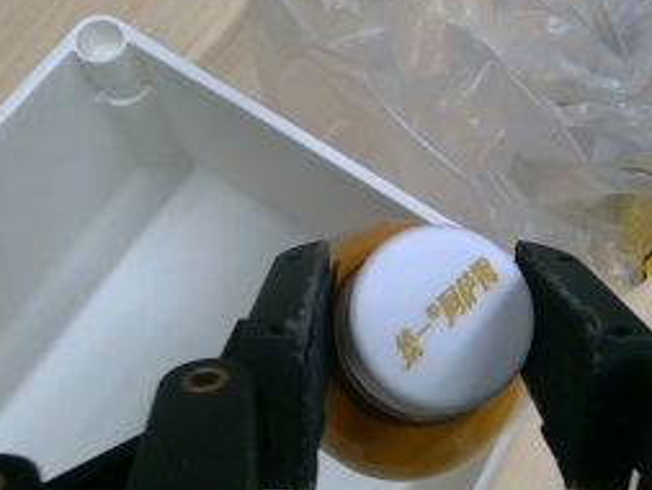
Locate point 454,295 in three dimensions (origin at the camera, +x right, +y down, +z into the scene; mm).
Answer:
(20, 8, 84)

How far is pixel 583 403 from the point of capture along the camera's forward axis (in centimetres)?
7.1

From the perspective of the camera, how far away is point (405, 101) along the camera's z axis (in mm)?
178

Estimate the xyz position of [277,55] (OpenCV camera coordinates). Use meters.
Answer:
(-0.016, -0.065, 0.196)

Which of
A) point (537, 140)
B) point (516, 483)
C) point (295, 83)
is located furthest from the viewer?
point (516, 483)

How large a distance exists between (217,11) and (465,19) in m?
0.156

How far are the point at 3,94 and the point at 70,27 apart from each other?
47mm

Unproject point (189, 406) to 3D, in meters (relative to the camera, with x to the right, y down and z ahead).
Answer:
(-0.015, 0.018, 0.064)

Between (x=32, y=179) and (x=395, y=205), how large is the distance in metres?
0.133

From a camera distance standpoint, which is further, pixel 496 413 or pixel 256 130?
pixel 256 130

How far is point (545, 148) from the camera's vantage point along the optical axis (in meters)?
0.172

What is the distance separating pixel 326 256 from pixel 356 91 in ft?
0.314

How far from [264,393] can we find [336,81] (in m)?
0.130

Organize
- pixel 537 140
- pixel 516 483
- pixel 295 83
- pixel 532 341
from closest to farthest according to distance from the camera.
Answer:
pixel 532 341 < pixel 537 140 < pixel 295 83 < pixel 516 483

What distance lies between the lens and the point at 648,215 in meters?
0.225

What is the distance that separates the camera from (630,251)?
0.224m

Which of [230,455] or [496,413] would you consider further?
[496,413]

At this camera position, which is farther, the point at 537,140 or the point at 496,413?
the point at 537,140

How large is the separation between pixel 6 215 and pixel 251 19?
0.372 ft

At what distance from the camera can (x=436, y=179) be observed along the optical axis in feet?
0.610

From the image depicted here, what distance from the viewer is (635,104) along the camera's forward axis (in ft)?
0.660

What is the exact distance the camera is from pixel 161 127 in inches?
9.41

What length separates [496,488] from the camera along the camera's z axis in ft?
0.761
